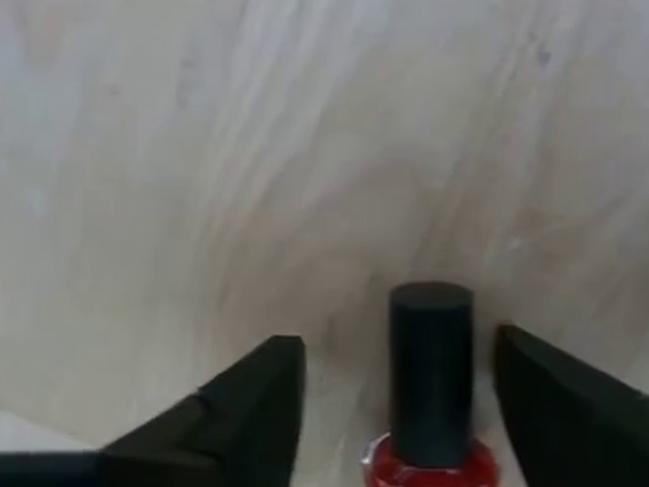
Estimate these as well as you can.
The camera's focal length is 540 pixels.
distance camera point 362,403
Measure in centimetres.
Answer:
about 10.6 centimetres
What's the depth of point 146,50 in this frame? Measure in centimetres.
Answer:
about 9.5 centimetres
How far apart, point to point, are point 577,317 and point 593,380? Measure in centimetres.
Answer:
about 2.1 centimetres
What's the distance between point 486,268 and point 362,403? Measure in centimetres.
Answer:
about 3.7 centimetres
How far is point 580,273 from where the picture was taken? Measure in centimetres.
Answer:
about 9.4 centimetres
